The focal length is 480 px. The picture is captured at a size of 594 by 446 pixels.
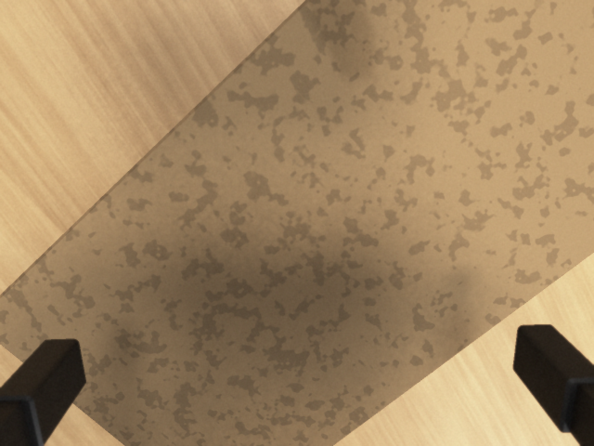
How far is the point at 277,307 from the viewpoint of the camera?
0.134 metres

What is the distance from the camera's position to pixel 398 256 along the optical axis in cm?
13.1

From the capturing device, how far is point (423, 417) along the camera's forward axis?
226 mm

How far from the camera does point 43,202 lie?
0.193m

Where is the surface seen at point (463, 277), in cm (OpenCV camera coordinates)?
(4.7, 1.5, 13.3)

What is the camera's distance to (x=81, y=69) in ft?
0.588

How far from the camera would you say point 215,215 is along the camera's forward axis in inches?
4.96

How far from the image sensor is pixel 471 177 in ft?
0.409

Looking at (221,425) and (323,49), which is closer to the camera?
(323,49)

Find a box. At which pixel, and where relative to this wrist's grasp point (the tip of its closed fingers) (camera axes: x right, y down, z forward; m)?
(328, 223), offset (0.008, -0.027, 0.030)

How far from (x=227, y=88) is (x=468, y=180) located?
0.066 metres

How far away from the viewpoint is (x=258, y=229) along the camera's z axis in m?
0.127

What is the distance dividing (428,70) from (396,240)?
0.145 feet

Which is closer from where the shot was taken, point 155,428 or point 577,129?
point 577,129

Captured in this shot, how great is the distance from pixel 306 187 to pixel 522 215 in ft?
0.192

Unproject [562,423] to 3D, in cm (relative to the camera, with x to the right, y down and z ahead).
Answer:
(4.5, 3.4, 8.1)

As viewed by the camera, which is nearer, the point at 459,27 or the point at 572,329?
the point at 459,27

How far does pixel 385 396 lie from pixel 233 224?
2.74 inches
